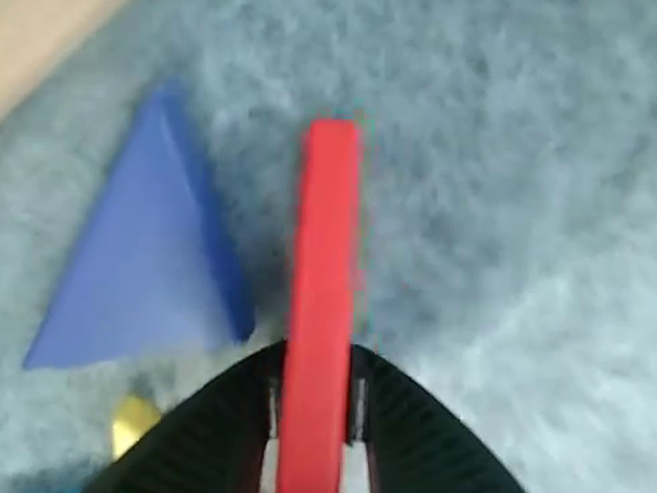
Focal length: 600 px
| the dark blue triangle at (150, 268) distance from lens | 106 mm |
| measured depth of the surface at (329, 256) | 92 mm |
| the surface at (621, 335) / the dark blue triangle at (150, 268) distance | 87 mm |
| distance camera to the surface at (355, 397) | 108 mm |
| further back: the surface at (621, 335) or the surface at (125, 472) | The surface at (621, 335) |
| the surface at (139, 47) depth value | 98 mm |
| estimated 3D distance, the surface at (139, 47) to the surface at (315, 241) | 42 mm |
